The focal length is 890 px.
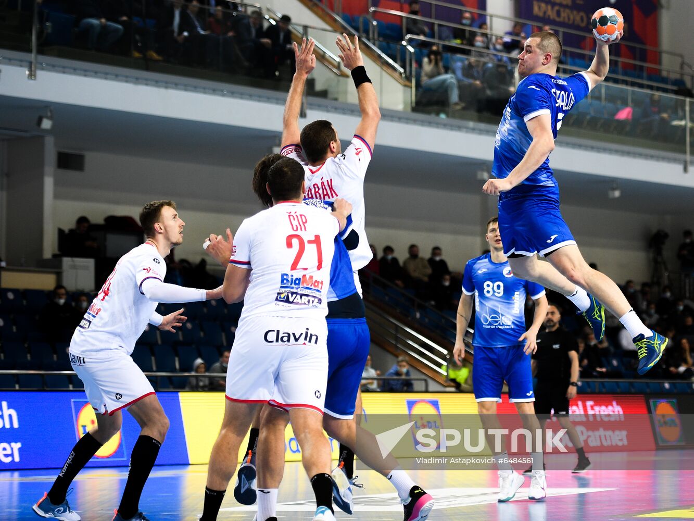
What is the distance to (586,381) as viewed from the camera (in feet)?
45.4

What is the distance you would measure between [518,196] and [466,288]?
7.24 ft

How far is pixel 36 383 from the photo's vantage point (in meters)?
12.8

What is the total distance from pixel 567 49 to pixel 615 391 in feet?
28.6

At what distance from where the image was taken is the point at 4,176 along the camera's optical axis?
18250 mm

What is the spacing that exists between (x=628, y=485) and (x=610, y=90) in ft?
37.1

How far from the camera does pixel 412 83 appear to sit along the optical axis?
16.4 meters

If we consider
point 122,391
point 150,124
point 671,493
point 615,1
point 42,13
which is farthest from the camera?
point 615,1

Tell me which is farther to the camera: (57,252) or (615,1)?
(615,1)

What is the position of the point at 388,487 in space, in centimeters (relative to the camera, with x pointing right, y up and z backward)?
(39, -211, -827)

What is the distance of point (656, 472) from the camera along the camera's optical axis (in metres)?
10.2

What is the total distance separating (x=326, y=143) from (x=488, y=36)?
16064 mm

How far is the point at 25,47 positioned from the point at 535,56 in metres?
9.45

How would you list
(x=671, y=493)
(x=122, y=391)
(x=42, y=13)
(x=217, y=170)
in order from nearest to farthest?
(x=122, y=391)
(x=671, y=493)
(x=42, y=13)
(x=217, y=170)

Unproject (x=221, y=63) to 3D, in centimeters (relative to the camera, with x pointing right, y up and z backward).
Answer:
(-207, 323, -1461)

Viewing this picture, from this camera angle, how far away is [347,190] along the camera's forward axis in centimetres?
541

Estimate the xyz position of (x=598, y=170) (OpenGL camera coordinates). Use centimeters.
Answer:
(538, 192, -1900)

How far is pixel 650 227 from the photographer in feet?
87.7

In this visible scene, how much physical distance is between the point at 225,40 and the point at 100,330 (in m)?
9.65

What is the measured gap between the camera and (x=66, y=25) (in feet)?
43.7

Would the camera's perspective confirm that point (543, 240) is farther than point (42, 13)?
No

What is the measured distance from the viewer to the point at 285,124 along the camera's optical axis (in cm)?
581

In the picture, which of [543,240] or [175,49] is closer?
[543,240]
